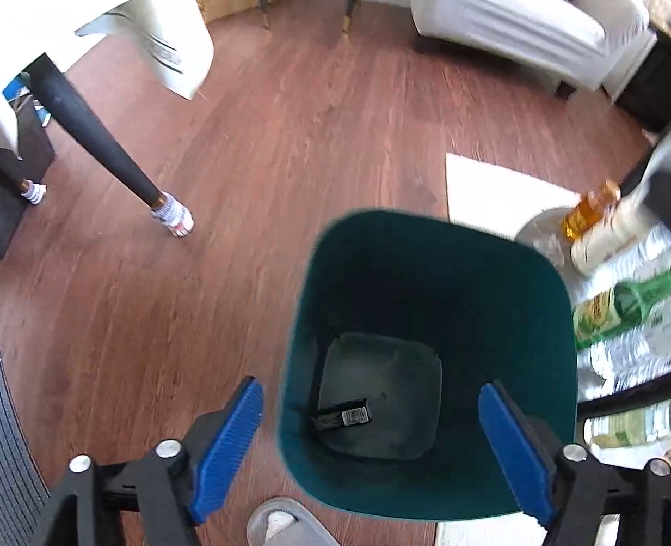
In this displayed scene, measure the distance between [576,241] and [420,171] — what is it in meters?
0.346

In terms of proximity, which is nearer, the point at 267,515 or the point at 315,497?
the point at 315,497

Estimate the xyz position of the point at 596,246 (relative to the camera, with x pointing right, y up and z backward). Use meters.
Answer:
(0.372, 0.045, -0.374)

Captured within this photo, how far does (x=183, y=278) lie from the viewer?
53.5cm

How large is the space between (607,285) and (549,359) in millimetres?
307

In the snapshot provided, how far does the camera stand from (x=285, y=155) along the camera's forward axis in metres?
0.665

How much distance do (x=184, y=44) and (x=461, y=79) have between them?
0.888m

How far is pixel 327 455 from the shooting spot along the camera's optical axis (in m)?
0.403

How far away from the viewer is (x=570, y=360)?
21.3cm

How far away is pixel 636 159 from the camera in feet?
2.732

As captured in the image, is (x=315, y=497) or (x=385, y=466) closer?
(x=315, y=497)

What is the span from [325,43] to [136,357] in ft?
3.383

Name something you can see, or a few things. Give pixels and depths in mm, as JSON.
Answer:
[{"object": "cream rug", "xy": [486, 183], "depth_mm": 660}, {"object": "dark green trash bin", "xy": [535, 303], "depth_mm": 271}, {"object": "black tissue pack", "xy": [342, 416], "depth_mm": 401}]

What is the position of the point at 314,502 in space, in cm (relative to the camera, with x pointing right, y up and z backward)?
(-3.7, -32.1, -39.1)

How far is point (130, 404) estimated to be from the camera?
436 mm

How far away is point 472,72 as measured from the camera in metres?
0.896

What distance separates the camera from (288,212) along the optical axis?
599 mm
